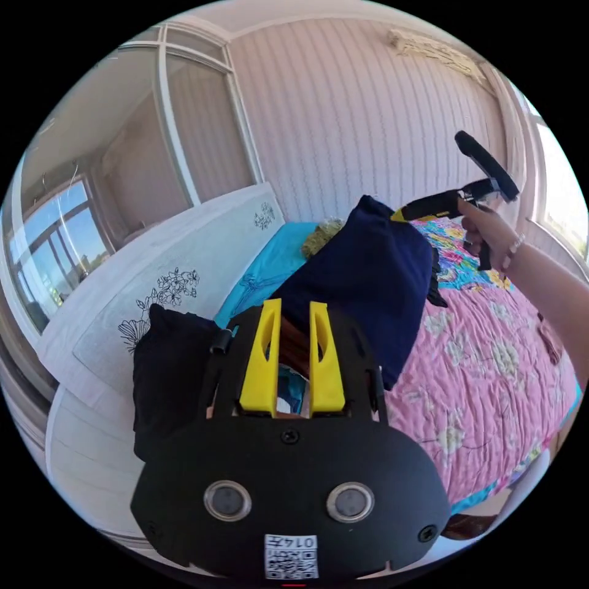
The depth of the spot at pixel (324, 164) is 1.32 m.
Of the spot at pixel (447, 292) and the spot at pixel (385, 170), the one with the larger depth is the spot at pixel (385, 170).
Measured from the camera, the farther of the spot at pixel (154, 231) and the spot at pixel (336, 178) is the spot at pixel (336, 178).
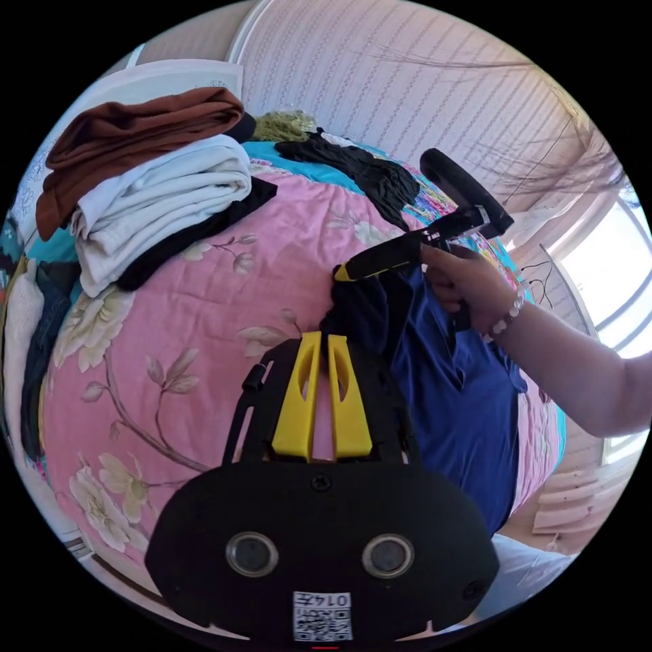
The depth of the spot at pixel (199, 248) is 0.22 m.
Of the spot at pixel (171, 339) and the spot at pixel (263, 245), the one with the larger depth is the spot at pixel (263, 245).
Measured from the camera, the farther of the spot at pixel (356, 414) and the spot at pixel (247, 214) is the spot at pixel (247, 214).
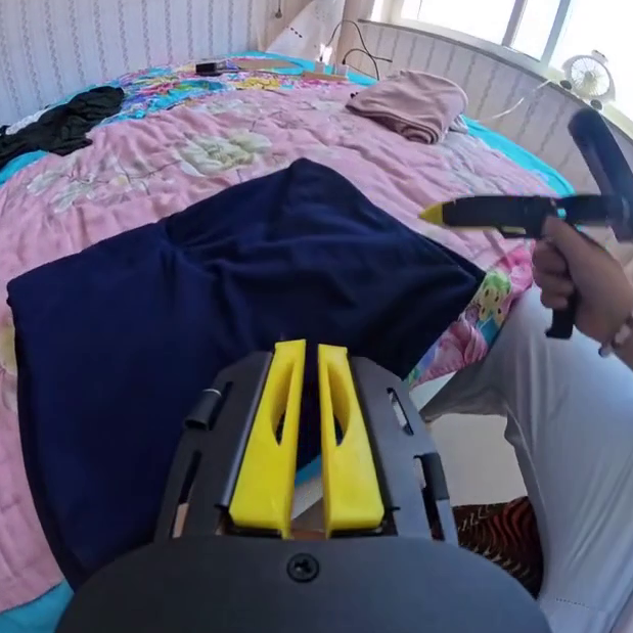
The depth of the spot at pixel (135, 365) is 0.21 m.
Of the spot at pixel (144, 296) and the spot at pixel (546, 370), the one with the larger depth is the spot at pixel (546, 370).
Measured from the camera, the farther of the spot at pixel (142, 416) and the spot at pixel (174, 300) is the spot at pixel (174, 300).
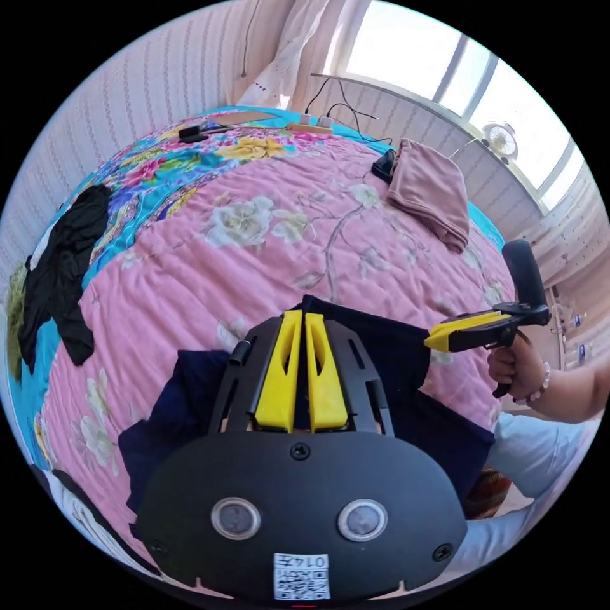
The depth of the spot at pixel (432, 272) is 0.29 m.
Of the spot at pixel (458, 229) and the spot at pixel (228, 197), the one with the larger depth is the spot at pixel (458, 229).
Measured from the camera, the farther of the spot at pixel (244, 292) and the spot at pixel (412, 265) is the spot at pixel (412, 265).
